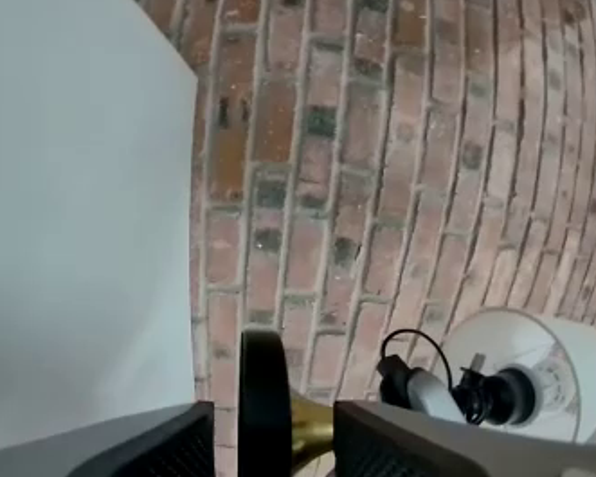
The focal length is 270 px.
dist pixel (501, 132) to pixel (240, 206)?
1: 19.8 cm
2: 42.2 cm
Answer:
2
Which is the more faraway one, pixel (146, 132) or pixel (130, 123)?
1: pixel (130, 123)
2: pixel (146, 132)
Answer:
2
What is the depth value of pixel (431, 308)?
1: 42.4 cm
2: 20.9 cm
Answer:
1
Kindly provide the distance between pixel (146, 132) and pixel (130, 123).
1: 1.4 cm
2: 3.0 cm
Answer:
2
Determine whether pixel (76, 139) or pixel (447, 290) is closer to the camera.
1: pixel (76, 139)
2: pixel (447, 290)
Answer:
1
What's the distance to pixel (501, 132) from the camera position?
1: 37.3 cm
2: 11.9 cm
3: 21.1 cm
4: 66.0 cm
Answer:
1
